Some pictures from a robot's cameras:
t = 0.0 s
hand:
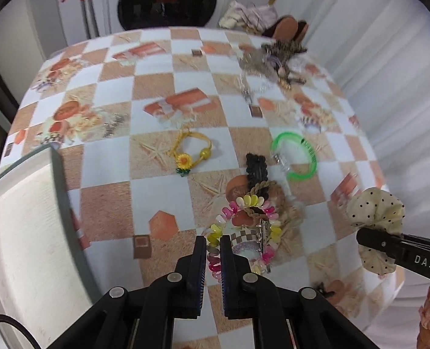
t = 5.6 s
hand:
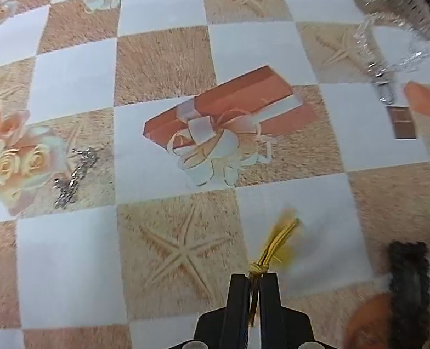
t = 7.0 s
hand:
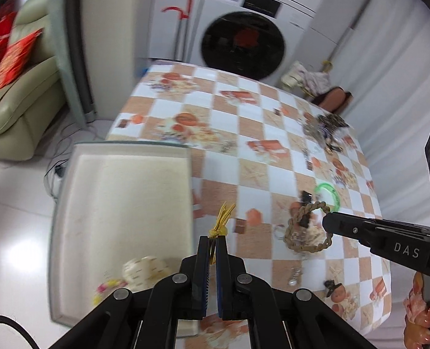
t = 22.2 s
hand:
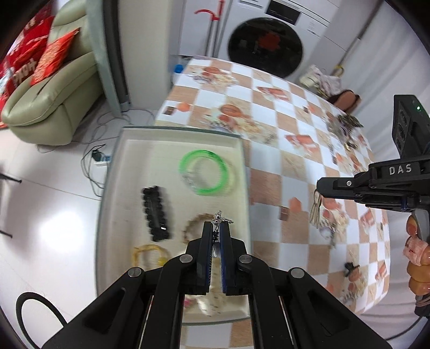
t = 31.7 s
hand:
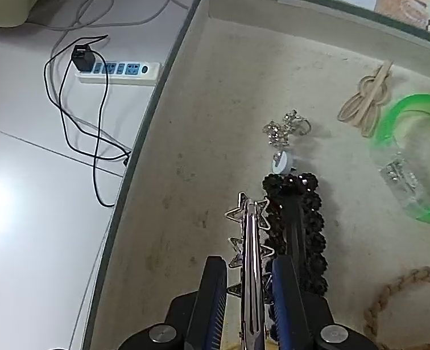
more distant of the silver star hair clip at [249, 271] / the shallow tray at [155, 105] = the shallow tray
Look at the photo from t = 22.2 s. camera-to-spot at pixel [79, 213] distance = 66 cm
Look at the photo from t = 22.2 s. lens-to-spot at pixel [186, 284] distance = 7 cm
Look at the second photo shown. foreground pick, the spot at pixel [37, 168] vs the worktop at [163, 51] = the spot at pixel [37, 168]
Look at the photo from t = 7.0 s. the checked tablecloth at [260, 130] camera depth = 43 cm
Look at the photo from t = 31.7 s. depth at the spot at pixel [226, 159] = 18 cm
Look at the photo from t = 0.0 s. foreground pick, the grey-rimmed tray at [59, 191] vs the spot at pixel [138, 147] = the grey-rimmed tray at [59, 191]
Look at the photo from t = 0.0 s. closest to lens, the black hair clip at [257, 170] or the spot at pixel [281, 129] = the black hair clip at [257, 170]
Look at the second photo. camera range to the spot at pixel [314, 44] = 23 cm
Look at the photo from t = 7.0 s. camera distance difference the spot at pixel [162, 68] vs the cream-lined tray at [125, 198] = 20 cm
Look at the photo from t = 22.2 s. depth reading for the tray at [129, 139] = 26 cm
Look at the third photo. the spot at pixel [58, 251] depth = 19 cm
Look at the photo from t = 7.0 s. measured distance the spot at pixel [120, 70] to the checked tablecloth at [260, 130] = 79 cm
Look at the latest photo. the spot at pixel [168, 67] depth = 16 cm
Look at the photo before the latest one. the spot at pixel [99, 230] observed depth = 17 cm
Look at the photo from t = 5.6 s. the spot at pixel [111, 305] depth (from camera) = 16 cm
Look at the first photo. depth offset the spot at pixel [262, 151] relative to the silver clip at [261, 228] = 5 cm
